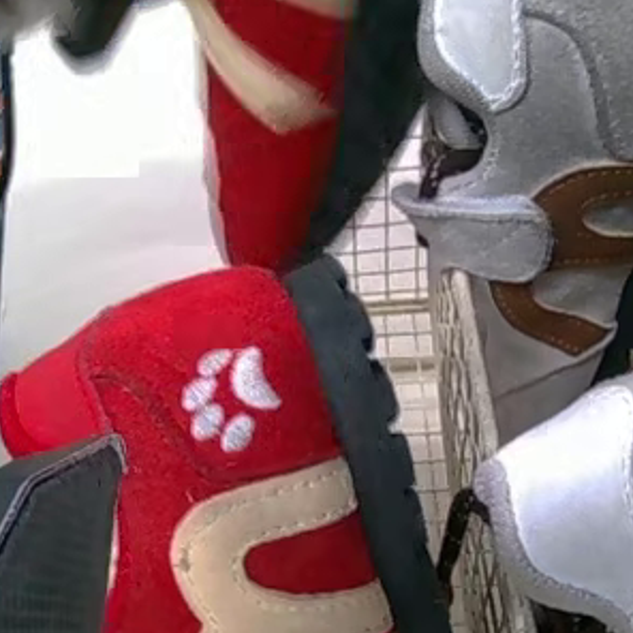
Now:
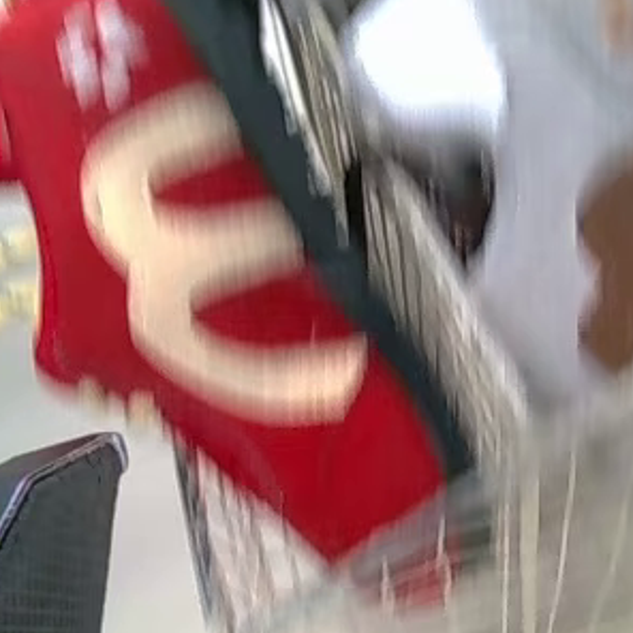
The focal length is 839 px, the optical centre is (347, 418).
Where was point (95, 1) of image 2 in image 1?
[231, 333]
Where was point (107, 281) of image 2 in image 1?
[171, 619]
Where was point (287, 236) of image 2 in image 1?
[373, 612]
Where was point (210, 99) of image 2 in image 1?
[327, 463]
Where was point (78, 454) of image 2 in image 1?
on the gripper
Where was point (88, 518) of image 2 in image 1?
on the gripper
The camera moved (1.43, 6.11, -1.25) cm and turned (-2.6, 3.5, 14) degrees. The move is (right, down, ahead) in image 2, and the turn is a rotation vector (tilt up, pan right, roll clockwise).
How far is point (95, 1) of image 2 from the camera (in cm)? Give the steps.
Same point in image 1: (231, 333)
Lens distortion: small
Corrected for the turn = (231, 333) rotated by (2.6, -3.5, -14) degrees = (156, 331)
Shift in y = 331 - 1 = 330 px
Pixels from centre = 331 - 418 = -87 px
Depth = (focal length * move down - pixels from centre * move ahead) / shift = (839 * 6.11 - (-87) * (-1.25)) / 330 = (5126.29 - 108.75) / 330 = 5017.54 / 330 = 15.2 cm
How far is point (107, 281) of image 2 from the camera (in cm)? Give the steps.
Same point in image 1: (171, 619)
Lens distortion: small
Corrected for the turn = (171, 619) rotated by (2.6, -3.5, -14) degrees = (169, 625)
Shift in y = 625 - 281 = 344 px
Pixels from centre = 625 - 418 = 207 px
Depth = (focal length * move down - pixels from centre * move ahead) / shift = (839 * 6.11 - 207 * (-1.25)) / 344 = (5126.29 - (-258.75)) / 344 = 5385.04 / 344 = 15.7 cm
